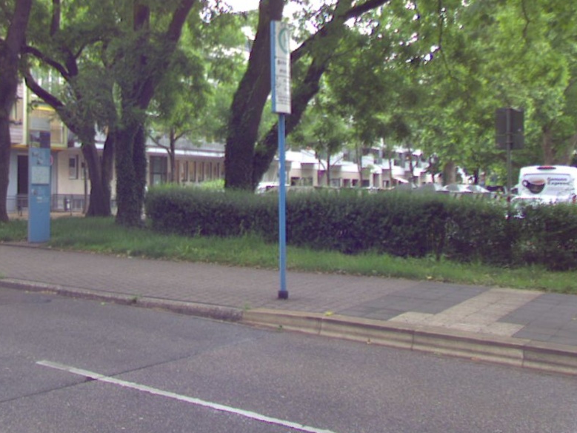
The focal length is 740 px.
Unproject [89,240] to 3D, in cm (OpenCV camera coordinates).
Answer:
(-412, 53, 1508)

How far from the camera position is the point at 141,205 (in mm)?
20273

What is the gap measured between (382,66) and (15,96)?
32.9ft

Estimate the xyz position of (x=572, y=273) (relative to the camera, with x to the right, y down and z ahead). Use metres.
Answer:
(4.14, 0.79, 12.57)

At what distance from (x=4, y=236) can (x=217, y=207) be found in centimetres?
506

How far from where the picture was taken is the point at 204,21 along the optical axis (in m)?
23.5

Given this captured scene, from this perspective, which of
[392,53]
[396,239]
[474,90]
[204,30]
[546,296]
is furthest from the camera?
[474,90]

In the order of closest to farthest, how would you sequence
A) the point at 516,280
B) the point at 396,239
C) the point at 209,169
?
the point at 516,280 → the point at 396,239 → the point at 209,169

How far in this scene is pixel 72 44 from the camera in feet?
70.9

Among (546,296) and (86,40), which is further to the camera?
(86,40)

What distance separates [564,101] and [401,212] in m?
44.4

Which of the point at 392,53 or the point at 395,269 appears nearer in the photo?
the point at 395,269

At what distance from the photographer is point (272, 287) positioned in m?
10.7

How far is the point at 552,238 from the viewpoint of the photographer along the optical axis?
1373 cm

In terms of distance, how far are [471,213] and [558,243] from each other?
1.39 meters

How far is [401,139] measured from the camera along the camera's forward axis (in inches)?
913

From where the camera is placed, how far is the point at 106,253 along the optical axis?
1428cm

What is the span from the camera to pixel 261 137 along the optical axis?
2198cm

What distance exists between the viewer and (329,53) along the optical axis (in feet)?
72.9

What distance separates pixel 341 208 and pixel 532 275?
13.1 ft

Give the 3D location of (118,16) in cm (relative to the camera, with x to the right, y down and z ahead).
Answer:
(-465, -542, 1991)

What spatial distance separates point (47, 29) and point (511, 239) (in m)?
16.3

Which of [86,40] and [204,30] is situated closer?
[86,40]
